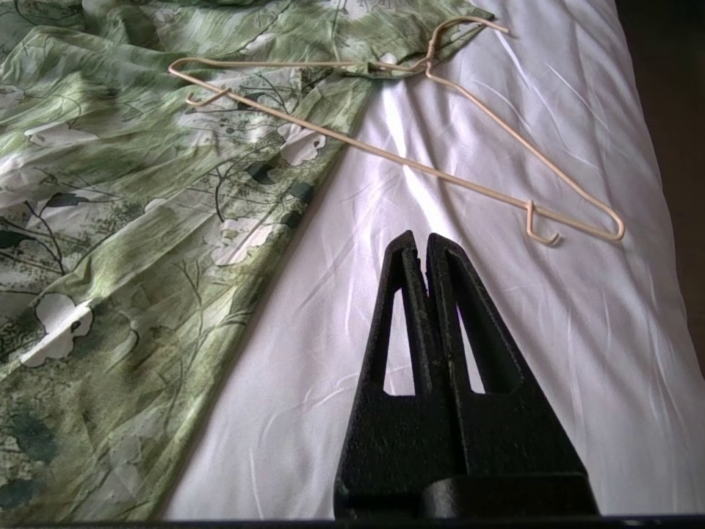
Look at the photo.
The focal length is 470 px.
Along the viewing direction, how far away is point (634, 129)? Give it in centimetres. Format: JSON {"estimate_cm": 41.3}
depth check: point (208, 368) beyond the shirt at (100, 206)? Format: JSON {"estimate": false}
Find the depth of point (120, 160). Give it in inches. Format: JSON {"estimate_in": 14.5}
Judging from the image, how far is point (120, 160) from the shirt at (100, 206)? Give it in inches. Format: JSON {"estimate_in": 1.8}
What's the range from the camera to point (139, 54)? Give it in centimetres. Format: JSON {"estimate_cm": 45.0}
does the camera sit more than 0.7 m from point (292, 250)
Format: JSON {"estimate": false}
